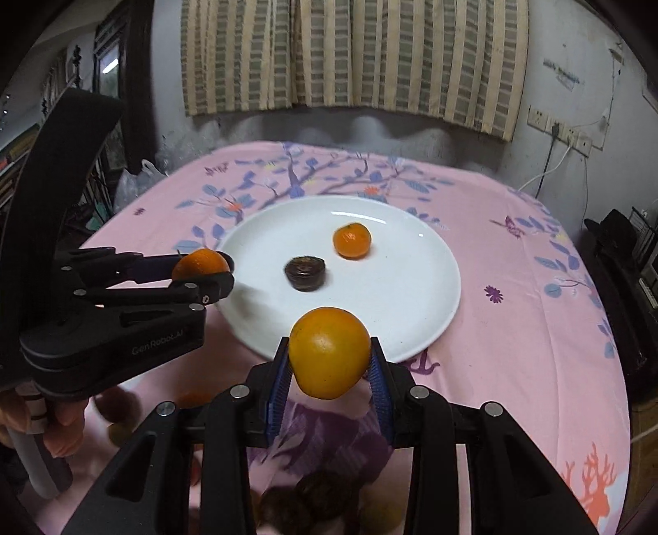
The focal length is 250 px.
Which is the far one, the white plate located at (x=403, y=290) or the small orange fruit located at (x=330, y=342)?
white plate
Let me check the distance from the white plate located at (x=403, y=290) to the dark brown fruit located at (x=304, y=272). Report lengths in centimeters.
10.3
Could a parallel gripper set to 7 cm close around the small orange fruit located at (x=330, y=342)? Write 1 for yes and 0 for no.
1
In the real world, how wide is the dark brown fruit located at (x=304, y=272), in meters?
0.039
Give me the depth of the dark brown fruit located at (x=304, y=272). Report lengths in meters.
0.243
